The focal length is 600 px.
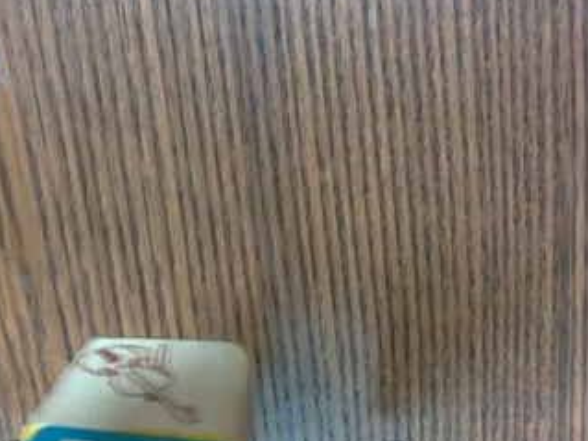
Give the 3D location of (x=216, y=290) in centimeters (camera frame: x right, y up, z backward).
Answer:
(-1.4, -1.3, -10.7)

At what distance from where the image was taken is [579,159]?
0.104m

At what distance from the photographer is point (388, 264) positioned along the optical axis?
0.107m

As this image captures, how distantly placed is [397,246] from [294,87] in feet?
0.105

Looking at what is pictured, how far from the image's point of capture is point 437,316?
0.357 ft

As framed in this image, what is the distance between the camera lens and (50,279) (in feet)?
0.346

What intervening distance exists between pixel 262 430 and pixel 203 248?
0.038 m

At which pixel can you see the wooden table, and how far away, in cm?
(513, 141), 10.3 cm

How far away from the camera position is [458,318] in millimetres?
109

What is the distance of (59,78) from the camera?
0.098 metres

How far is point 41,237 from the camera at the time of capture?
10.4 cm

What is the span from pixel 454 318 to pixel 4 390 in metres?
0.086

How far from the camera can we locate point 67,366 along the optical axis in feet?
0.359

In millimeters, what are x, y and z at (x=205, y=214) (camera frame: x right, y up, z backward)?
(-16, 1, -104)

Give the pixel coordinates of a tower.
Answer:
(129, 405)

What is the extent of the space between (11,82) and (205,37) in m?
0.034
